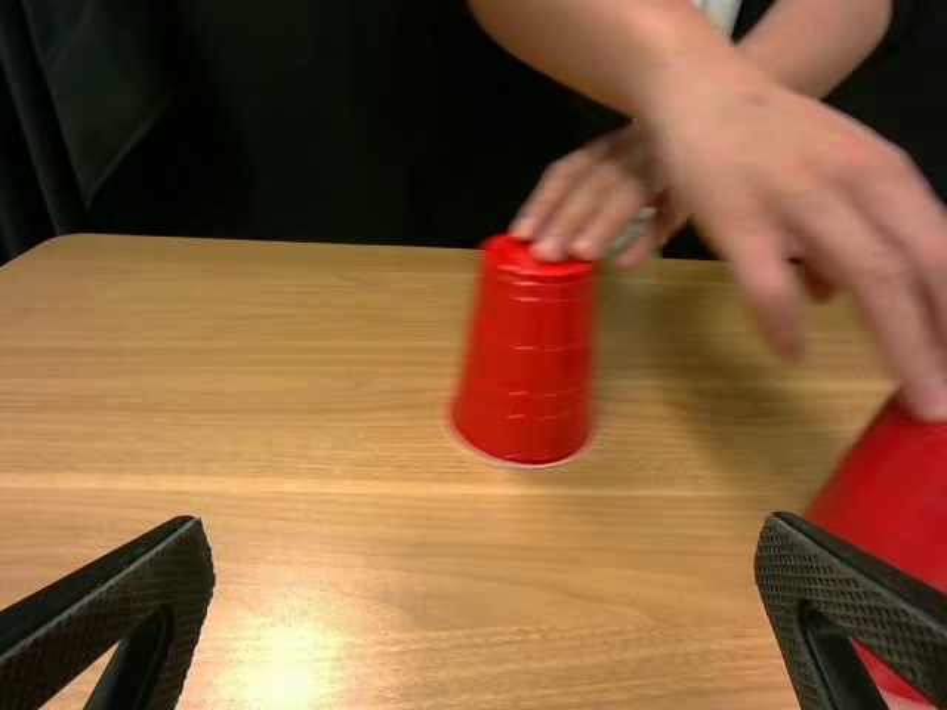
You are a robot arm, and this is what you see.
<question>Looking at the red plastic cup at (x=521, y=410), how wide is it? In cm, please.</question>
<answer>7.1 centimetres.</answer>
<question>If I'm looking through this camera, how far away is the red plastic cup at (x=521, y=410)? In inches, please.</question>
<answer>12.7 inches.</answer>
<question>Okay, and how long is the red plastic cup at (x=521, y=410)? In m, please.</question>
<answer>0.116 metres.</answer>
